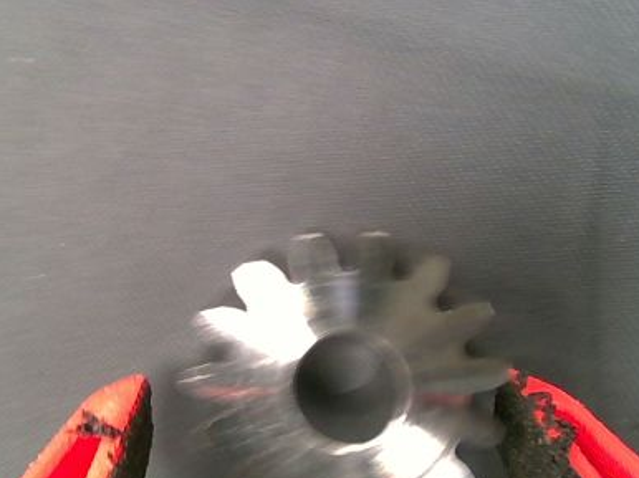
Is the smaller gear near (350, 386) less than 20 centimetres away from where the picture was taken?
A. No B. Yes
B
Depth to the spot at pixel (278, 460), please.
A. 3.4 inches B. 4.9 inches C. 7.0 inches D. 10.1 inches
A
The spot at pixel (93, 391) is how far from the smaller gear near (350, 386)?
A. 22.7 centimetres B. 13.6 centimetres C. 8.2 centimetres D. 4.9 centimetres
D
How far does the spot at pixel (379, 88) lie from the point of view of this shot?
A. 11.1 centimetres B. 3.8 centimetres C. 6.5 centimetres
A
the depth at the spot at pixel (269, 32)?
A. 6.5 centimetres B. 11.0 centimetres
B
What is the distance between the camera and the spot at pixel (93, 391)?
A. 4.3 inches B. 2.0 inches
A
